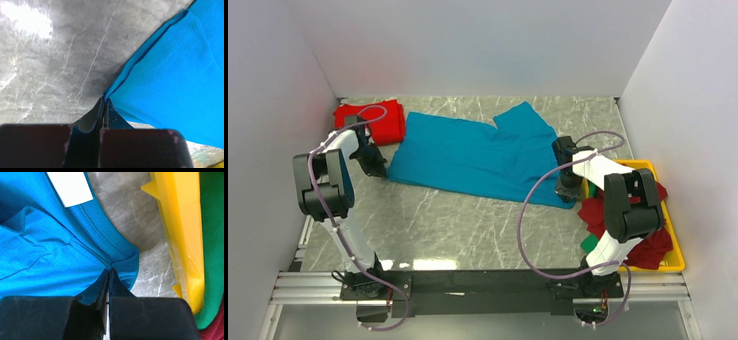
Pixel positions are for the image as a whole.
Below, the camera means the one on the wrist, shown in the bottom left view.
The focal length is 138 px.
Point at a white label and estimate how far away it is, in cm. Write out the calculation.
Location: (70, 187)
Edges: (56, 191), (85, 179)
Span in the image = sqrt((85 - 56)^2 + (191 - 179)^2) = 31 px
Real span ≈ 2.3 cm
Distance from the camera = focal length * real span / span in the image = 138 * 2.3 / 31 = 10.2 cm
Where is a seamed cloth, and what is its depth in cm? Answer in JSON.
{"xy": [52, 252], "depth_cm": 12.9}
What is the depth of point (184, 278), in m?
0.085
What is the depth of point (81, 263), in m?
0.140
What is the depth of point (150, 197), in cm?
11.3
